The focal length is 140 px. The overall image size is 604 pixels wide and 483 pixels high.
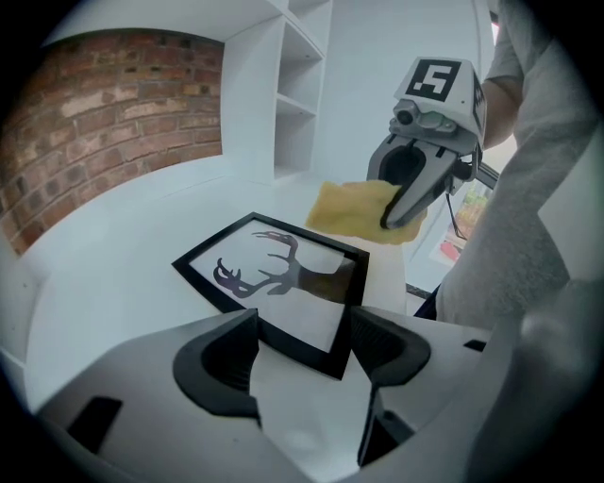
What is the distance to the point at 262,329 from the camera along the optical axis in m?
0.101

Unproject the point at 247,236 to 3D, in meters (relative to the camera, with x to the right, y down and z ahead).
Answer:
(-0.079, -0.006, 0.196)

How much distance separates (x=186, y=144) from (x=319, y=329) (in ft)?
2.057

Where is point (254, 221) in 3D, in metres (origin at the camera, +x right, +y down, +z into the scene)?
(-0.081, -0.032, 0.229)

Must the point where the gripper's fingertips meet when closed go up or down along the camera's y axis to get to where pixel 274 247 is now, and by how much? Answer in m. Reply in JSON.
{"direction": "up", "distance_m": 0.044}

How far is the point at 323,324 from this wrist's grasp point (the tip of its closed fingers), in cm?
2.2

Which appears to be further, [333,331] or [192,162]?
[192,162]

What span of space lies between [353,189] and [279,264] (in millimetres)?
113

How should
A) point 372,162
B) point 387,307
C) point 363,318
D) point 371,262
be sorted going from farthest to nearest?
point 371,262 > point 372,162 > point 387,307 > point 363,318

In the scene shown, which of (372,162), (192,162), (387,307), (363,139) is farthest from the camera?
(363,139)

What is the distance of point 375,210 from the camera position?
5.10 inches

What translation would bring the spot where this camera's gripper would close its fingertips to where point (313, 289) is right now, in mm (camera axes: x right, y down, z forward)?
(3, -4, 30)

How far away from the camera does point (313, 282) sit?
14.7cm

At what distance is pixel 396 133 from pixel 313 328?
0.227 m

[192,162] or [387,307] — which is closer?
[387,307]

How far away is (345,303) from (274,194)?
299 mm

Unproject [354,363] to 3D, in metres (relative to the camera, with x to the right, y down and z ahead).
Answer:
(0.041, 0.099, 0.090)

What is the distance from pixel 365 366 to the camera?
7.9cm

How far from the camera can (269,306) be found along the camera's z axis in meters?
0.120

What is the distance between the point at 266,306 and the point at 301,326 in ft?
0.118

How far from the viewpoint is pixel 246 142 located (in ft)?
1.190

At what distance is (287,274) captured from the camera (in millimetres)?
151

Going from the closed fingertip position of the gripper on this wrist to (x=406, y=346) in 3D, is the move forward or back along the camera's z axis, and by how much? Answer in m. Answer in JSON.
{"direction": "back", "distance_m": 0.058}

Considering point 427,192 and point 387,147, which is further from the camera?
point 387,147

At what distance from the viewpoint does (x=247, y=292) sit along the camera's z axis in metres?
0.128

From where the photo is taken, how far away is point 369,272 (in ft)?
0.556

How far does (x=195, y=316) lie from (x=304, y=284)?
0.110 meters
